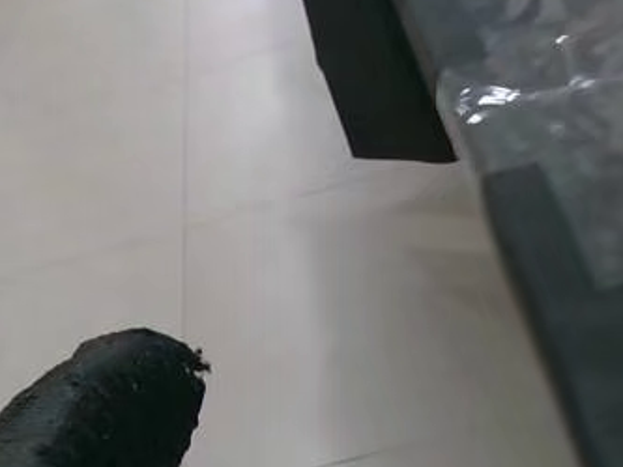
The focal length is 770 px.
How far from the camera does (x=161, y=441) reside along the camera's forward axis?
9.0 centimetres

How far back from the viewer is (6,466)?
2.55 inches

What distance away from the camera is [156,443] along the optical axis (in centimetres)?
8.8

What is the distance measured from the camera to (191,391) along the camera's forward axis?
10.1 centimetres
